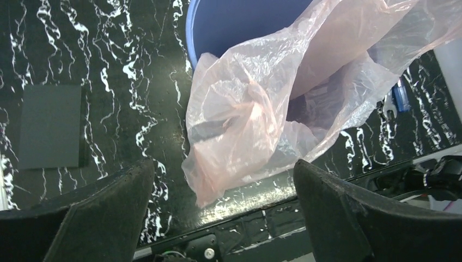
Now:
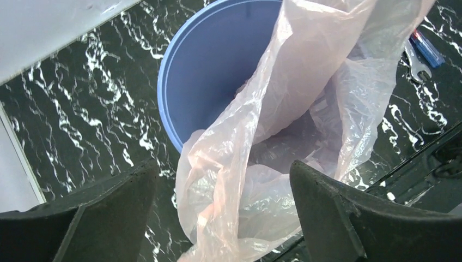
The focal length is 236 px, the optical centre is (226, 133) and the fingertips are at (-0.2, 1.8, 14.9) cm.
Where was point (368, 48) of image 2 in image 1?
[381, 56]
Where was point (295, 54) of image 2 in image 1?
[329, 29]
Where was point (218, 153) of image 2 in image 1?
[256, 67]
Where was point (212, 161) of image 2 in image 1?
[245, 71]
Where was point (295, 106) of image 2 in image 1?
[297, 84]
